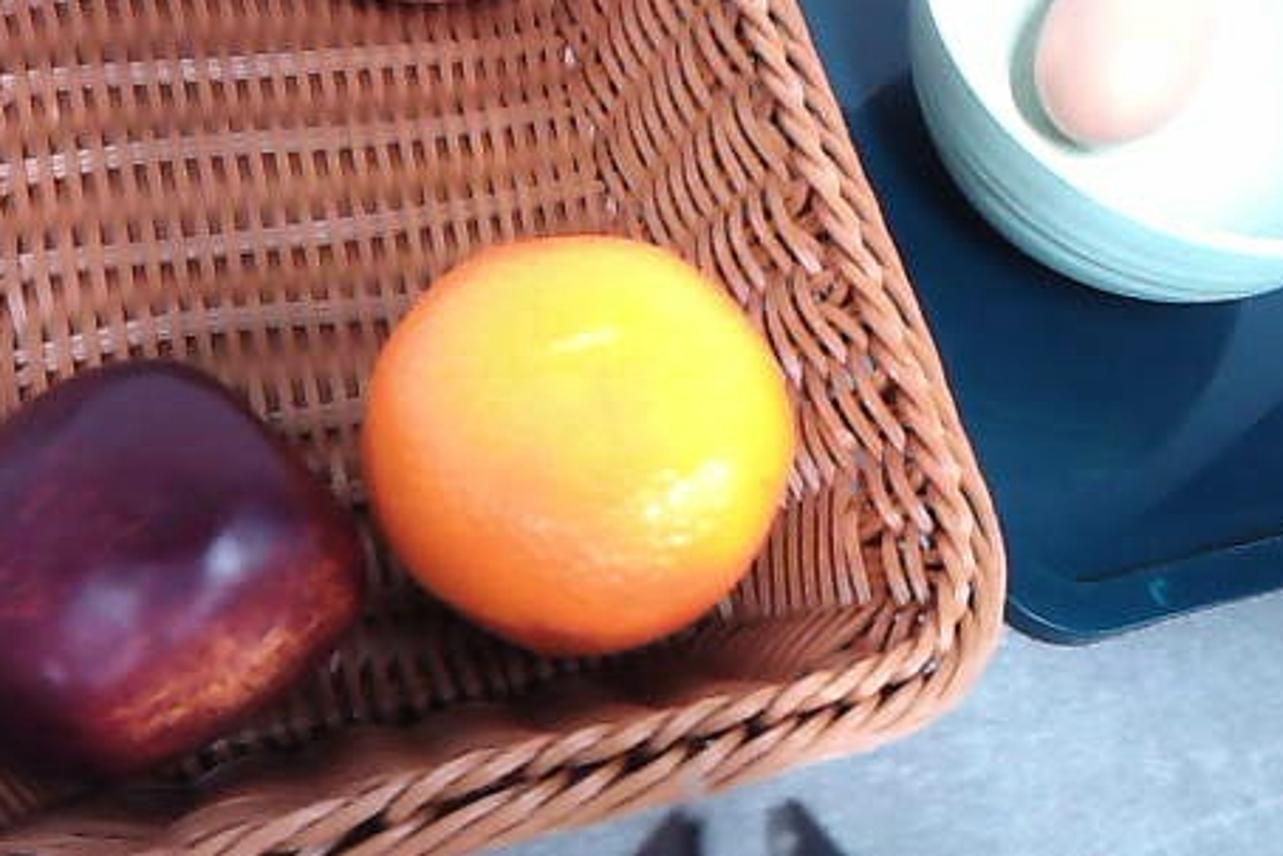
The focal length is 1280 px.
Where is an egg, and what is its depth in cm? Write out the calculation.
Pixel: (1131, 26)
Opposite edges: (1038, 45), (1210, 45)
Size in pixels = 1210 - 1038 = 172 px
Actual size ≈ 4.7 cm
Depth = focal length * actual size / size in pixels = 1280 * 4.7 / 172 = 35.0 cm
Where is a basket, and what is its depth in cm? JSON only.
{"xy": [216, 168], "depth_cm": 28.2}
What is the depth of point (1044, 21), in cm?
34.8
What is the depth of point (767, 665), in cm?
22.8
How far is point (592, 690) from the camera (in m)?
0.240
